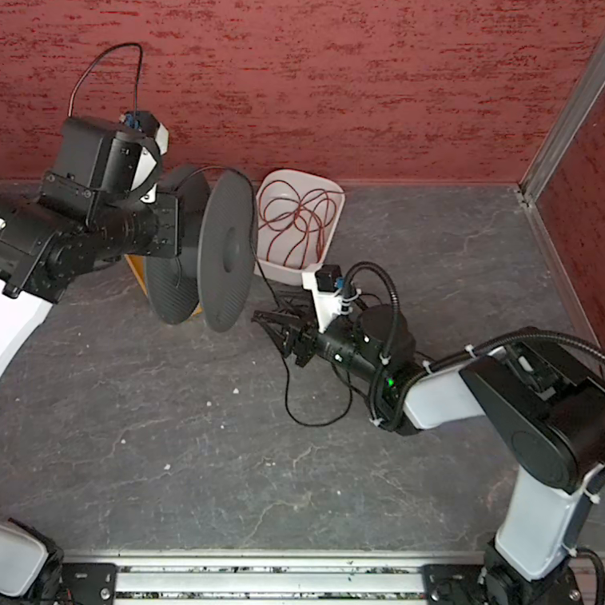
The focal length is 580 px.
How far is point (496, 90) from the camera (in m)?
1.086
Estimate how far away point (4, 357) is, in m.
0.441
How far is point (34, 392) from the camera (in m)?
0.948
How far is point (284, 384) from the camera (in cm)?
95.3
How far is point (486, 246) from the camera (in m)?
1.144
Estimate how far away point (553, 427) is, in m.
0.502
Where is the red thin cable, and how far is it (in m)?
(308, 210), 1.178 m
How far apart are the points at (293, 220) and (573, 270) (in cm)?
55.8
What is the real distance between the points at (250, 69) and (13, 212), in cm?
69.8
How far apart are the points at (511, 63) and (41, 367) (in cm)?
98.2
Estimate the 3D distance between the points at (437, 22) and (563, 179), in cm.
45.2
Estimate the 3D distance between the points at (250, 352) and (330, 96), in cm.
49.8
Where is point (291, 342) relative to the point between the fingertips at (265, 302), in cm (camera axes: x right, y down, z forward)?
3.2, 4.9, -6.8
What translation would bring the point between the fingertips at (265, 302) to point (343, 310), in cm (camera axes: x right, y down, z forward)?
10.3, 0.2, -8.1
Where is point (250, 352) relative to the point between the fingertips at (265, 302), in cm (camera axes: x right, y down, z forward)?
-2.0, 9.8, 10.6
